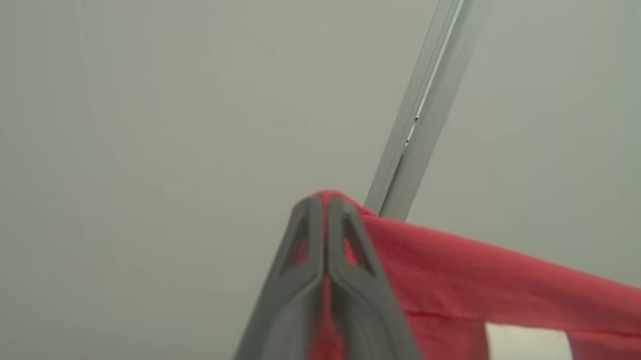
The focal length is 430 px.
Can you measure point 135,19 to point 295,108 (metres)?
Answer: The segment joining point 135,19 and point 295,108 has a length of 0.208 m.
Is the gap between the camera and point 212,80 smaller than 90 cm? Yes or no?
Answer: Yes.
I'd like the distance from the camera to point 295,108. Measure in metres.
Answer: The range from the camera to point 295,108 is 0.551 m.
